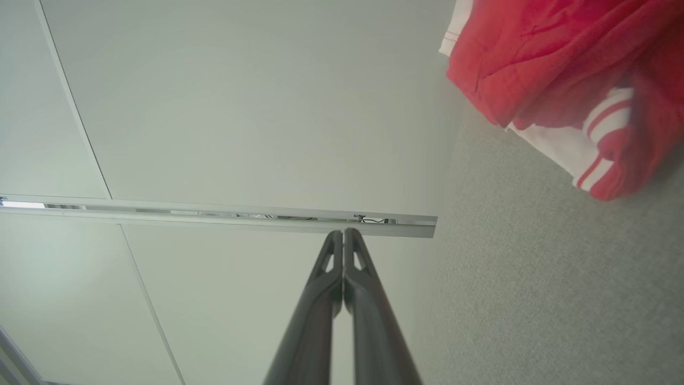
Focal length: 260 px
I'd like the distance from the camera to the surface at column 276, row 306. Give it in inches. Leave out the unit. 35.5
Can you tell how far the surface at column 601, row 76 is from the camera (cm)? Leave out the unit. 11.7
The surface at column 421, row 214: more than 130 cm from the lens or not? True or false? False.
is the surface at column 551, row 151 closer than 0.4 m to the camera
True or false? True.
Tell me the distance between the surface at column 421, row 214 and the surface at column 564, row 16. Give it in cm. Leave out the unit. 66.4
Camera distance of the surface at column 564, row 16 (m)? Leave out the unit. 0.124
